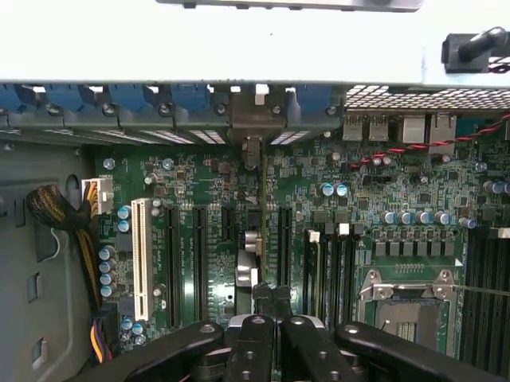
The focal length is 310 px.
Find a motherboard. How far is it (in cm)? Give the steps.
Position in the image: (355, 226)
Edge pixels: (99, 236), (467, 244)
Size in the image = √((467 - 99)² + (244 - 236)²) = 368 px
True size ≈ 27.4 cm
Depth = focal length × true size / size in the image = 310 × 27.4 / 368 = 23.1 cm
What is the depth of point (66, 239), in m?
0.19
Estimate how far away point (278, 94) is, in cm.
11.4
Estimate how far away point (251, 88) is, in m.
0.11
